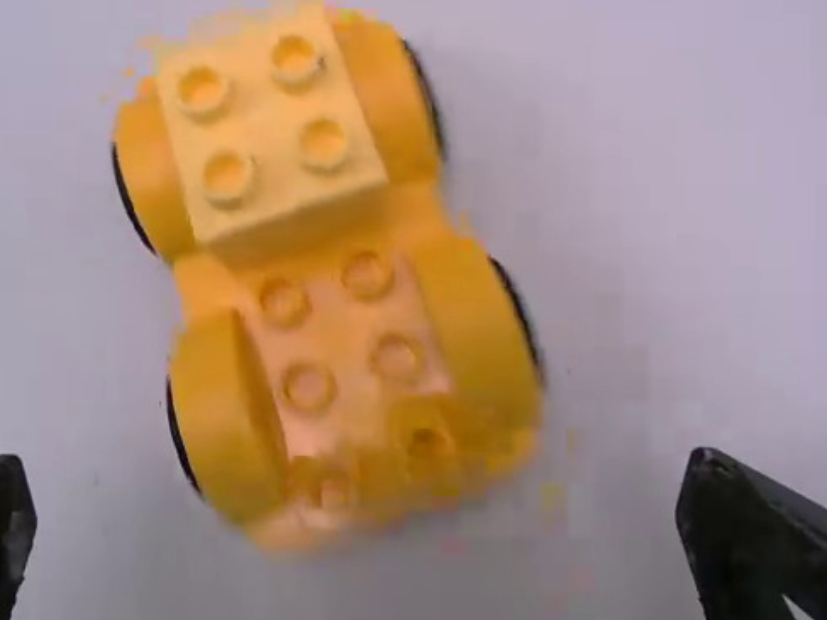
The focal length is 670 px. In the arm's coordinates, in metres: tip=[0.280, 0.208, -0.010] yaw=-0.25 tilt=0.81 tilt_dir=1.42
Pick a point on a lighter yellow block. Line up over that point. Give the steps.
Lighter yellow block: at (263, 126)
Where the gripper would land: (364, 490)
Gap right in the image ≈ -0.014 m
Gap up in the image ≈ 0.055 m
Image right, in the arm's axes = (cos(yaw), sin(yaw)) = (cos(-0.25), sin(-0.25)) = (0.969, -0.247)
Image up, in the arm's axes = (-sin(yaw), cos(yaw)) = (0.247, 0.969)
Move = gap right × image right + gap up × image up = -0.014 × (0.969, -0.247) + 0.055 × (0.247, 0.969) = (0.000, 0.057) m
Goal = tip + move = (0.280, 0.208) + (0.000, 0.057) = (0.280, 0.265) m
Distance to move = √(0.000² + 0.057²) = 0.057 m
Lined up before moving (within 0.02 m)? 0.057 ≥ 0.02, so no
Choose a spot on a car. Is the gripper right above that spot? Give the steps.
Car: at (343, 381)
Where the gripper would land: (364, 490)
Gap right in the image ≈ -0.003 m
Gap up in the image ≈ 0.018 m
Image right, in the arm's axes = (cos(yaw), sin(yaw)) = (cos(-0.25), sin(-0.25)) = (0.969, -0.247)
Image up, in the arm's axes = (-sin(yaw), cos(yaw)) = (0.247, 0.969)
Move = gap right × image right + gap up × image up = -0.003 × (0.969, -0.247) + 0.018 × (0.247, 0.969) = (0.002, 0.018) m
Goal = tip + move = (0.280, 0.208) + (0.002, 0.018) = (0.282, 0.226) m
Distance to move = √(0.002² + 0.018²) = 0.018 m
Lined up (within 0.02 m)? 0.018 < 0.02, so yes
